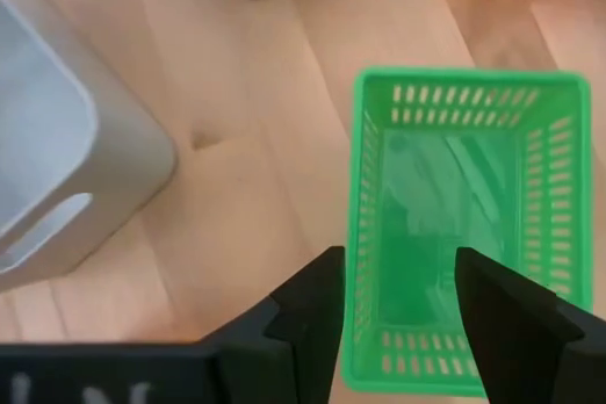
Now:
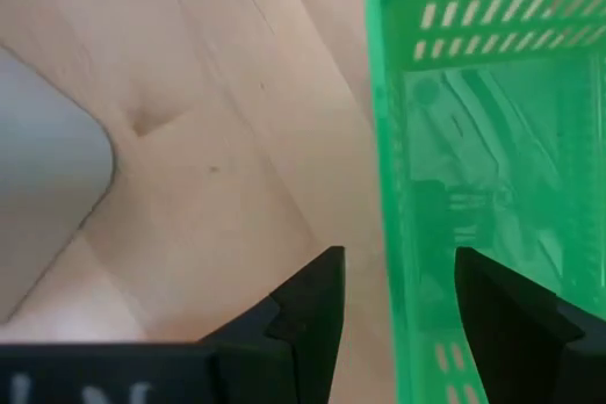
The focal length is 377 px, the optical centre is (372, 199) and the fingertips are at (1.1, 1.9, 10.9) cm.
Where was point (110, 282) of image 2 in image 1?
[152, 255]
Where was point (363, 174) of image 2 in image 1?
[346, 196]
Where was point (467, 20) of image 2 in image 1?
[423, 99]
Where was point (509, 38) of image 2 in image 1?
[455, 115]
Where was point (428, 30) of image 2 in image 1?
[399, 103]
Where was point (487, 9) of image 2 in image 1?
[434, 93]
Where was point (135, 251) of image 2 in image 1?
[175, 233]
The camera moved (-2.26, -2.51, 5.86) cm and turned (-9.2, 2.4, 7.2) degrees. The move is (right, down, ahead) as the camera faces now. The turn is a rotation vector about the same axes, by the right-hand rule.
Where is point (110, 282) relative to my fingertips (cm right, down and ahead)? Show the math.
In image 1: (152, 255)
Lens distortion: small
With the camera's turn undone = (152, 255) rotated by (9.2, -2.4, -7.2) degrees = (139, 223)
Disparity in y = 223 - 282 = -59 px
Pixels from centre = 223 - 199 = 24 px
Depth = (focal length · move down - pixels from centre · move ahead) / disparity = (377 · (-2.51) - 24 · 5.86) / (-59) = (-946.27 - 140.64) / (-59) = -1086.91 / (-59) = 18.4 cm
Right of the camera ≈ -12.9 cm
Down from the camera ≈ 4.2 cm
Offset = (right, down, depth) - fingertips = (-12.9, 4.2, 18.4) - (1.1, 1.9, 10.9) = (-14.0, 2.3, 7.5) cm
If I closed now, would that point be between the fingertips? no
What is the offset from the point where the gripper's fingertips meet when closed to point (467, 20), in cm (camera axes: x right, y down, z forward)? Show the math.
In image 1: (423, 99)
Lens distortion: small
With the camera's turn undone = (423, 99) rotated by (9.2, -2.4, -7.2) degrees = (392, 26)
Disparity in x = 392 - 467 = -75 px
Pixels from centre = 392 - 372 = 20 px
Depth = (focal length · move right - pixels from centre · move ahead) / disparity = (377 · (-2.26) - 20 · 5.86) / (-75) = (-852.02 - 117.2) / (-75) = -969.22 / (-75) = 12.9 cm
Right of the camera = (x - centre x) · depth / focal length = (467 - 372) · 12.9 / 377 = 3.3 cm
Down from the camera = (y - centre y) · depth / focal length = (20 - 199) · 12.9 / 377 = -6.1 cm
Offset = (right, down, depth) - fingertips = (3.3, -6.1, 12.9) - (1.1, 1.9, 10.9) = (2.2, -8.0, 2.0) cm
If I closed now, would that point be between the fingertips? no
